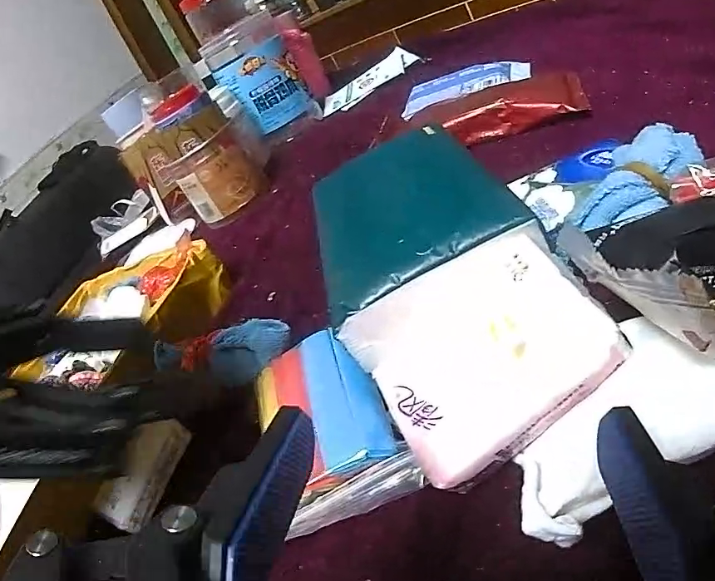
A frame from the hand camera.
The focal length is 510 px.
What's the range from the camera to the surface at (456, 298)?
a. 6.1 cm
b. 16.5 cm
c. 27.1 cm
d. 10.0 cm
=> b
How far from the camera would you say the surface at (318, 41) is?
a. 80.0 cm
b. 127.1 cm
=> b
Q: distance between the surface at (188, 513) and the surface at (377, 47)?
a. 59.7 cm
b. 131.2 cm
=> b
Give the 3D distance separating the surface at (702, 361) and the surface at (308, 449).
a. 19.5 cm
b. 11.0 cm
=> b
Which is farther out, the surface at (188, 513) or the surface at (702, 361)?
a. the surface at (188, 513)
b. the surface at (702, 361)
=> b
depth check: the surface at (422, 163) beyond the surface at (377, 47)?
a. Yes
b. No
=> b
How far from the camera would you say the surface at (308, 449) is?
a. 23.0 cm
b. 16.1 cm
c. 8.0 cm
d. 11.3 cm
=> d
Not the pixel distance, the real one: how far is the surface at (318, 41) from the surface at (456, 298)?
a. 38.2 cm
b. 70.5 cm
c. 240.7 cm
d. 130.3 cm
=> d
